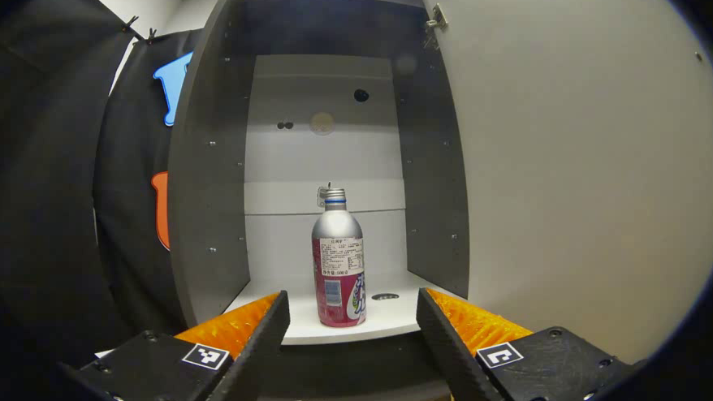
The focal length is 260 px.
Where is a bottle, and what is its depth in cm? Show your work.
Position in the image: (338, 244)
Edge pixels: (312, 256), (363, 253)
Size in the image = √((363 − 312)² + (256 − 253)²) = 51 px
Actual size ≈ 6.0 cm
Distance = focal length × actual size / size in the image = 260 × 6.0 / 51 = 30.6 cm
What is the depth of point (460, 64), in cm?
30.7
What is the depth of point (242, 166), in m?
0.498
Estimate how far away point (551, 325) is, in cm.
14.7
